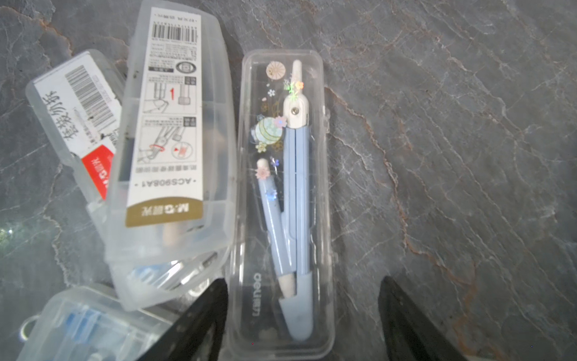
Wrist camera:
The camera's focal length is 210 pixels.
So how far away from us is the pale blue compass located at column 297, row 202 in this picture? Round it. roughly 11 cm
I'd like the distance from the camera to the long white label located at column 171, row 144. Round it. roughly 10 cm
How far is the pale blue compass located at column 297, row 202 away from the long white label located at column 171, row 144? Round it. roughly 6 cm
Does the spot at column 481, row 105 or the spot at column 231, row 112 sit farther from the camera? the spot at column 481, row 105
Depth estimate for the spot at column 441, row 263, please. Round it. roughly 11 cm
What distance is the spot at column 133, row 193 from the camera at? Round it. roughly 9 cm
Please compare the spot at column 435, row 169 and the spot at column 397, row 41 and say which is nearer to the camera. the spot at column 435, row 169
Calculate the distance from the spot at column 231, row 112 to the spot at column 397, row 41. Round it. roughly 13 cm
